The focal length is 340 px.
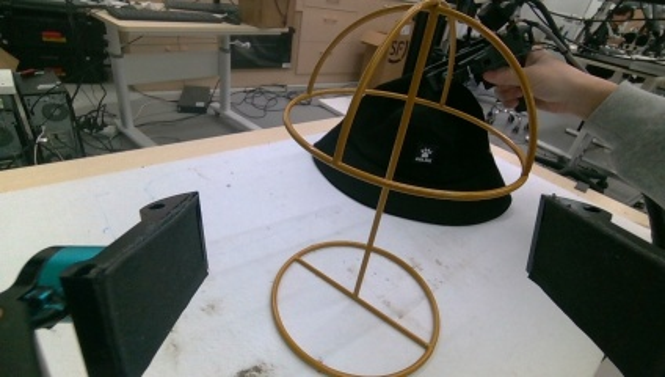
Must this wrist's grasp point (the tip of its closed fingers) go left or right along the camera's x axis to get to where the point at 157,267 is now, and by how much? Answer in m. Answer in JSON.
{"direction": "left", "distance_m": 0.045}

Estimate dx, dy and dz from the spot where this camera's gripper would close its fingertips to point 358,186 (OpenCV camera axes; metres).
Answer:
(0.028, -0.011, 0.385)

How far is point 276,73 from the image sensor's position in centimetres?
305.2

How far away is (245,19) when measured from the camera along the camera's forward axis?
5.649 feet

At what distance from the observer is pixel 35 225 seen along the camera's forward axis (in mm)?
350

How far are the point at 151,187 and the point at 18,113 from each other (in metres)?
1.271

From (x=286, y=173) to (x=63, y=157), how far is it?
1516mm

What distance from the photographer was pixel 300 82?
3206 millimetres

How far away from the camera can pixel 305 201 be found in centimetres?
45.7

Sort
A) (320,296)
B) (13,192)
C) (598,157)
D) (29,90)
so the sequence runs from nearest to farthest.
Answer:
(320,296), (13,192), (29,90), (598,157)

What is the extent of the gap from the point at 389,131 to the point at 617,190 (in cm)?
248.4

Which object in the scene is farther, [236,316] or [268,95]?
[268,95]

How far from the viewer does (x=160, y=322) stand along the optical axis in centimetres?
6.9

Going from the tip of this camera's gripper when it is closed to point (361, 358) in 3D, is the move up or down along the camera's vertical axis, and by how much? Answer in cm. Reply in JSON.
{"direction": "down", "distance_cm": 13.4}

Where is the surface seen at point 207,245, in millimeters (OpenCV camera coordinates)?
(-134, 61, 364)

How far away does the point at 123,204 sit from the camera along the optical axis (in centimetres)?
39.8

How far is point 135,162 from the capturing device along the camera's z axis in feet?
1.641

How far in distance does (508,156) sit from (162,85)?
2.476 m

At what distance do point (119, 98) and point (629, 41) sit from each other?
298.0cm

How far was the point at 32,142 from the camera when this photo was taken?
130.9 cm

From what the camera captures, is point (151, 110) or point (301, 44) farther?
point (301, 44)

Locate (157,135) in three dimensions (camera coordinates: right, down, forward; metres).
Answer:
(-0.998, -0.300, 1.931)

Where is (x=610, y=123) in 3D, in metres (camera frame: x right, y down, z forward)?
(0.335, -0.079, 0.407)

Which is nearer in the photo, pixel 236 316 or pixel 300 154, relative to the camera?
pixel 236 316

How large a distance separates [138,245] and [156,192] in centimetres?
40.8

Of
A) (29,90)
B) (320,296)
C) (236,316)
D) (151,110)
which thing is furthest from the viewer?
(151,110)

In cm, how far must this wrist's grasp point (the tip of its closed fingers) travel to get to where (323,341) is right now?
21.6
